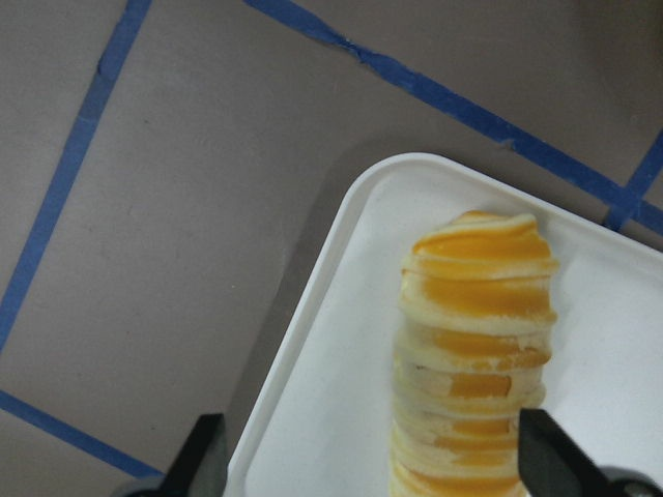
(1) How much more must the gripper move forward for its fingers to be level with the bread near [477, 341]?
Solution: It's 3.2 cm.
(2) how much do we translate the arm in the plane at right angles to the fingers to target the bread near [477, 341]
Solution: Jog 4.5 cm right and 1.8 cm up.
